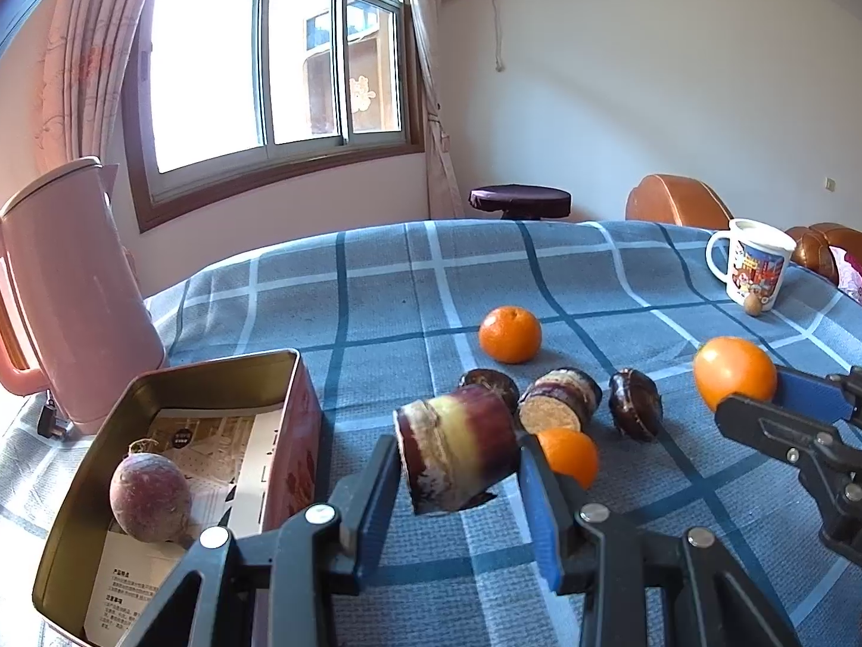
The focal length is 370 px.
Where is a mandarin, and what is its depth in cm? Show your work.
Position in the image: (510, 334)
Opposite edges: (478, 335), (541, 335)
Size in pixels = 541 − 478 = 63 px
Physical size ≈ 4.8 cm
Distance from the camera = focal length × physical size ÷ size in pixels = 370 × 4.8 ÷ 63 = 28.2 cm
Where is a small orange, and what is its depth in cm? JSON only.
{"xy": [568, 456], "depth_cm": 16.2}
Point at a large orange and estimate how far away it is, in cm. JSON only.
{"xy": [735, 372], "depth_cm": 11.2}
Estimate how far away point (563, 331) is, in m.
0.313
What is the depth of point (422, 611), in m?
0.126
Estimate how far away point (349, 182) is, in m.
1.555
